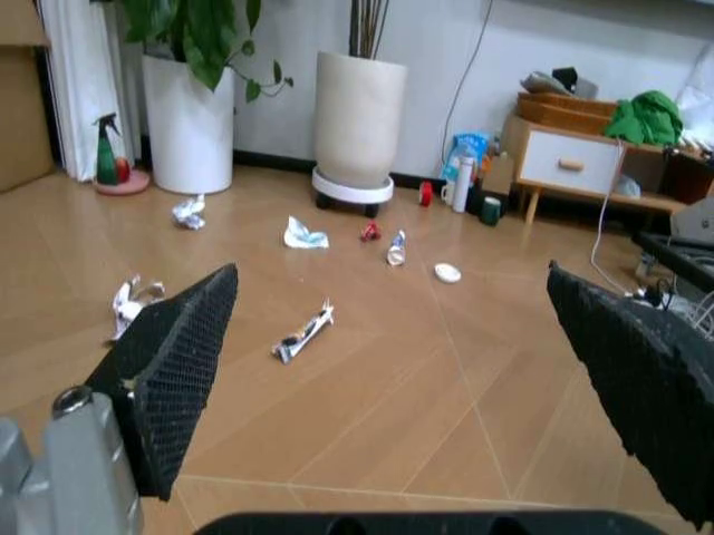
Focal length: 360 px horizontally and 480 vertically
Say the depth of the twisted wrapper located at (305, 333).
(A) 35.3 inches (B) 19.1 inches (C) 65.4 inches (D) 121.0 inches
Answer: (A)
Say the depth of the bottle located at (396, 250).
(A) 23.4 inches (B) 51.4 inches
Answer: (B)
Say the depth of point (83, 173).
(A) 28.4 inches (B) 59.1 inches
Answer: (B)
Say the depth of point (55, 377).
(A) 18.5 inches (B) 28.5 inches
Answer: (B)
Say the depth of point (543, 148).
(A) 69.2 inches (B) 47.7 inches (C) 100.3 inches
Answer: (A)
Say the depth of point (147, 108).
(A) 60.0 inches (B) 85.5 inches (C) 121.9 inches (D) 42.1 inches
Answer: (A)
